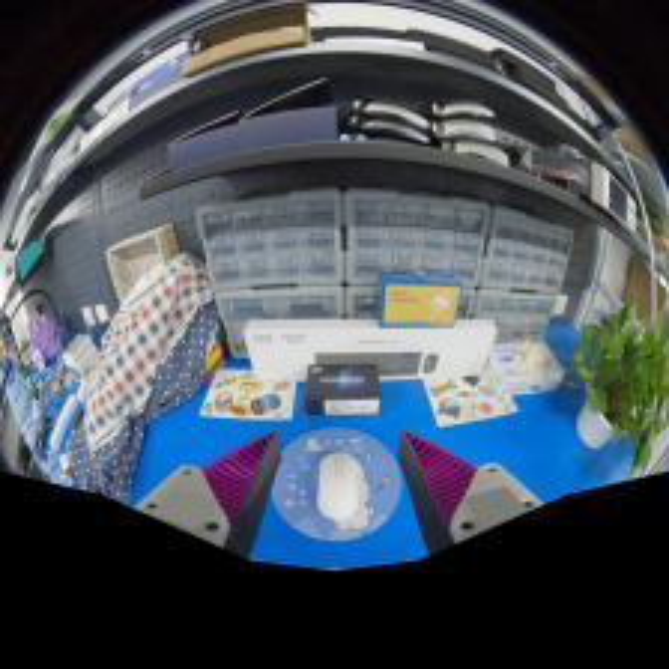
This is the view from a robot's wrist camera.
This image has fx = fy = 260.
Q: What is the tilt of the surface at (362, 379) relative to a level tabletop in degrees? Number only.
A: 2
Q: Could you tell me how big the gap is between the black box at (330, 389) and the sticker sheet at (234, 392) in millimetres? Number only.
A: 36
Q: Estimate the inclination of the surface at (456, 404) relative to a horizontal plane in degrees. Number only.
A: 1
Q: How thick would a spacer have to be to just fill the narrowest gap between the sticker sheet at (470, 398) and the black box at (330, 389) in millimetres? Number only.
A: 114
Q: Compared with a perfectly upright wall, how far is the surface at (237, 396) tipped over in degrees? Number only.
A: 90
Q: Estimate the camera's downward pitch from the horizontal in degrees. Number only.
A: 36
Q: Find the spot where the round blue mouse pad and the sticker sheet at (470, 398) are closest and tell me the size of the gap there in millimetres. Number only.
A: 124
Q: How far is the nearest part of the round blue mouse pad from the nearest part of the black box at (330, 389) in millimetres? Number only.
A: 29
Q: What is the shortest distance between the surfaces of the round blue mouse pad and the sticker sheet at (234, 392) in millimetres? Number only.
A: 62
